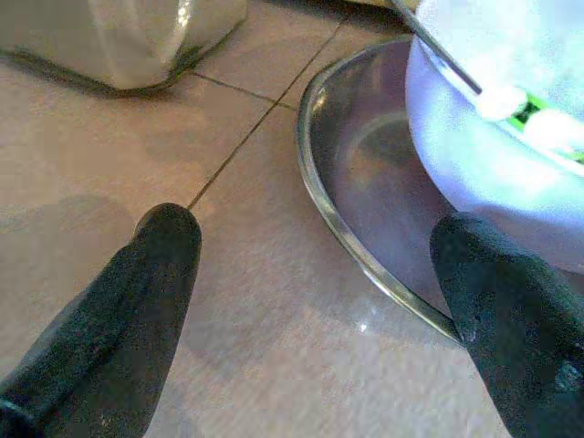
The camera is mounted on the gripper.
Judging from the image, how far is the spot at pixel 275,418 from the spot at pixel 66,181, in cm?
~13.0 centimetres.
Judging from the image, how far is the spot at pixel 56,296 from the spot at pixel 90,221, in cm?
~3.2 centimetres.
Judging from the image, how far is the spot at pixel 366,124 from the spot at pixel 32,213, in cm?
~14.6 centimetres.
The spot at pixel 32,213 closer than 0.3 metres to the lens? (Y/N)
Y.
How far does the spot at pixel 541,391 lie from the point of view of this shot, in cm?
~6.0 centimetres.
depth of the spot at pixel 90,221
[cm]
~14.7 centimetres.
